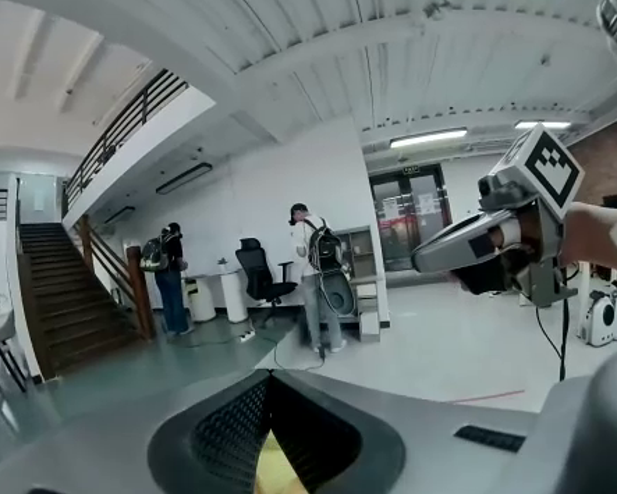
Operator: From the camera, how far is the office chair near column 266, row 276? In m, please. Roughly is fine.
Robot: 2.8
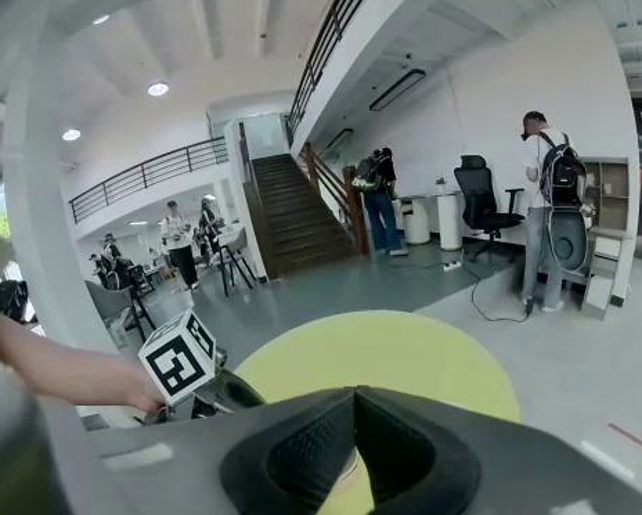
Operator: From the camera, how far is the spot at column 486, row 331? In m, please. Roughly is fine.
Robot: 1.2
